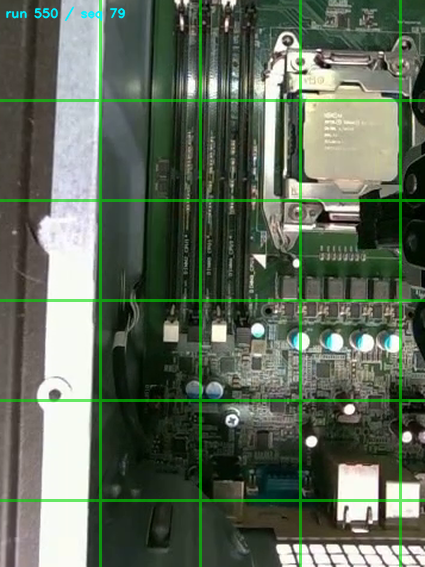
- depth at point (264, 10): 21.4 centimeters
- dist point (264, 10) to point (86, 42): 18.0 centimeters
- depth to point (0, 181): 6.5 centimeters
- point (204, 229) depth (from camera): 21.5 centimeters
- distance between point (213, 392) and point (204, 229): 7.3 centimeters
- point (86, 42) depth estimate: 6.6 centimeters
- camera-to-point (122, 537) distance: 13.1 centimeters
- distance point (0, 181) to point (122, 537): 10.6 centimeters
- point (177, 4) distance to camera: 19.7 centimeters
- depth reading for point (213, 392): 21.0 centimeters
